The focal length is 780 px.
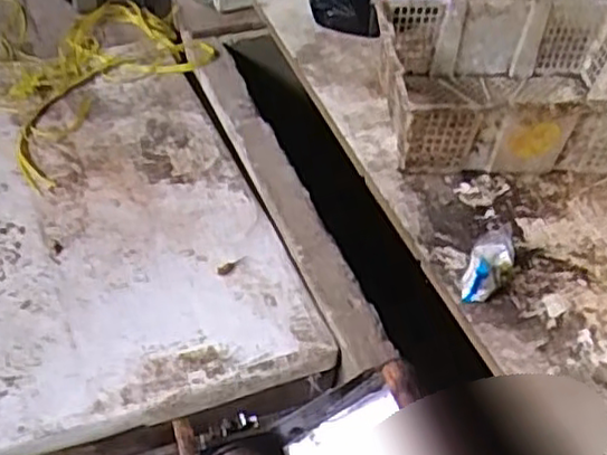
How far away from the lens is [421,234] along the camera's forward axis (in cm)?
125.4

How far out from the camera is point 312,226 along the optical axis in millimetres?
1276

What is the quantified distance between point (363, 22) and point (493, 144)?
474 millimetres

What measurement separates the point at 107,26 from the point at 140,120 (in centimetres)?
28.5

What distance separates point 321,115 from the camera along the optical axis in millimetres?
1415

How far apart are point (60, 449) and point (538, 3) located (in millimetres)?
1176

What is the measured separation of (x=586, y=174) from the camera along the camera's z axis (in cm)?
138.8

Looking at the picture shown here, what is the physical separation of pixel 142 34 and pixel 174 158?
39.3cm

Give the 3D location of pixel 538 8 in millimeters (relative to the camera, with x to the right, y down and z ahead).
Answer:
(451, -422, 1528)

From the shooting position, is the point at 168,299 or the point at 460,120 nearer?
the point at 168,299

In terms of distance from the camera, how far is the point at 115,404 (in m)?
1.014

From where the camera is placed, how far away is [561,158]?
4.474 feet

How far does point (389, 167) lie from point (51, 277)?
592mm

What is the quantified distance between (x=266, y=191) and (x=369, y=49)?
441 mm

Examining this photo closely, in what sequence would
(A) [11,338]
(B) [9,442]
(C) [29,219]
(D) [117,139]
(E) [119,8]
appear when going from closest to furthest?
(B) [9,442]
(A) [11,338]
(C) [29,219]
(D) [117,139]
(E) [119,8]

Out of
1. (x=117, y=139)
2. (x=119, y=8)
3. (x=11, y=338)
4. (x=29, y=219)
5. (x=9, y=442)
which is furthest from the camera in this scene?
(x=119, y=8)

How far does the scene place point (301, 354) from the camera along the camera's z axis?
109.3 cm

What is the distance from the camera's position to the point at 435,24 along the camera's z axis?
1511 millimetres

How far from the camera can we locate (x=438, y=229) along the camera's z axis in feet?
4.117

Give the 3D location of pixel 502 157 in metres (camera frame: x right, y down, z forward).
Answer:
(0.340, -0.120, 1.349)

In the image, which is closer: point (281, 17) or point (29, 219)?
point (29, 219)

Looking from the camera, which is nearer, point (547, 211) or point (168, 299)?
point (168, 299)

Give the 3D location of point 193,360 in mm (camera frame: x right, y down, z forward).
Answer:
(-153, 185, 1070)
